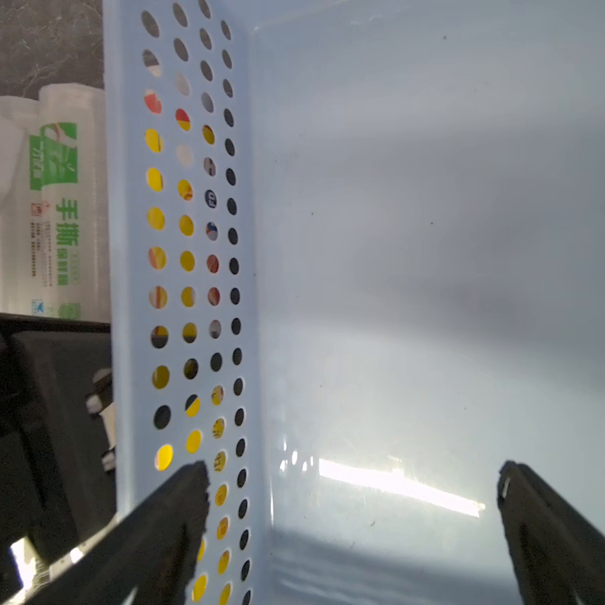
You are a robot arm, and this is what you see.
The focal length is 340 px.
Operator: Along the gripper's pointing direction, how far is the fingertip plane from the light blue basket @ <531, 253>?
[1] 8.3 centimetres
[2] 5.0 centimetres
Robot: 1
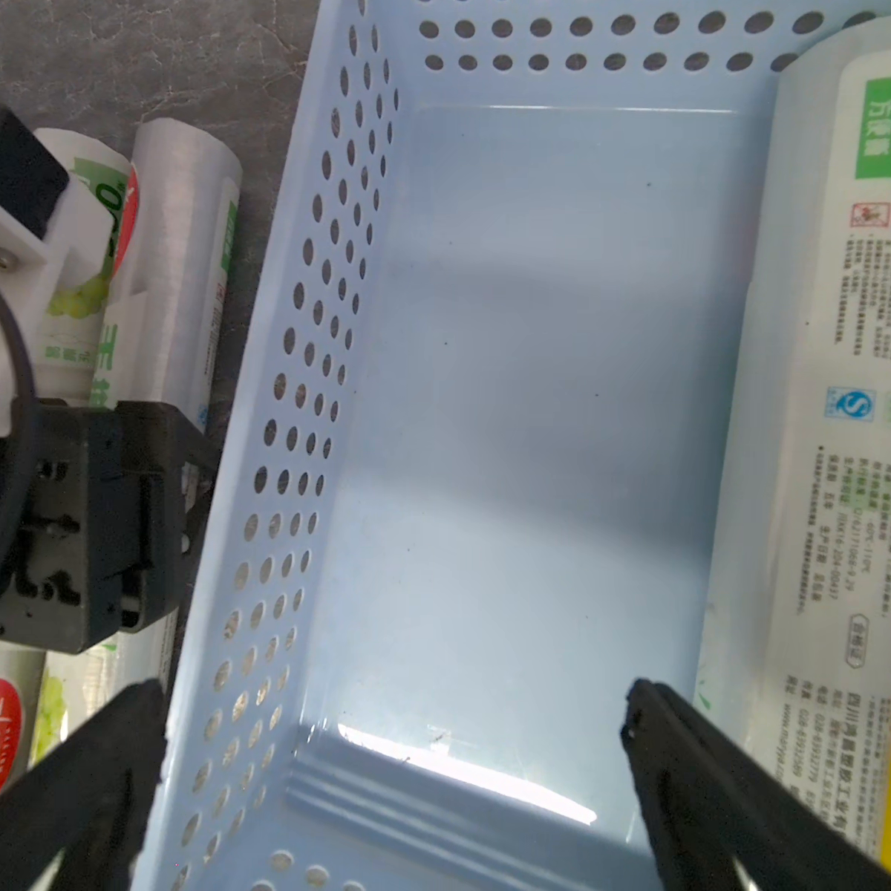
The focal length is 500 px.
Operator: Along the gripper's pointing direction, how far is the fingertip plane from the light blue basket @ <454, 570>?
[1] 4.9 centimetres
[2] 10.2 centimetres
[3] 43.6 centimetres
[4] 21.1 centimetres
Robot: 2
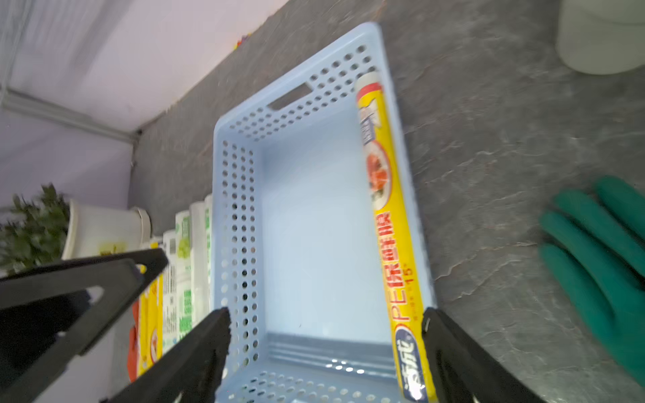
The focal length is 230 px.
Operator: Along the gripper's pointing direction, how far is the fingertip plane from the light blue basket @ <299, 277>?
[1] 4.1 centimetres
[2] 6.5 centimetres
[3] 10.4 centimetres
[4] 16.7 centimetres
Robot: 4
